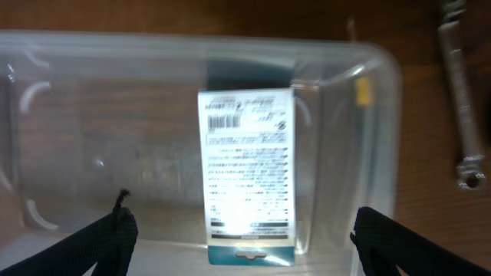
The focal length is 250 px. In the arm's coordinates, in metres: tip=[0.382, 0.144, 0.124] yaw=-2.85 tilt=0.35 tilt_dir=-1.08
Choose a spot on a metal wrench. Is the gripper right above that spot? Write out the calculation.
Metal wrench: at (471, 177)
Going straight down, the gripper lands at: (253, 170)
Gap right in the image ≈ 0.190 m
Gap up in the image ≈ -0.010 m
Image right, in the arm's axes = (cos(yaw), sin(yaw)) = (cos(-2.85), sin(-2.85)) = (-0.958, -0.287)
Image up, in the arm's axes = (-sin(yaw), cos(yaw)) = (0.287, -0.958)
Move = gap right × image right + gap up × image up = 0.190 × (-0.958, -0.287) + (-0.010) × (0.287, -0.958) = (-0.185, -0.045) m
Target = tip + move = (0.382, 0.144) + (-0.185, -0.045) = (0.197, 0.099) m
Distance to move = √((-0.185)² + (-0.045)²) = 0.190 m
Lined up (within 0.02 m)? 0.190 ≥ 0.02, so no
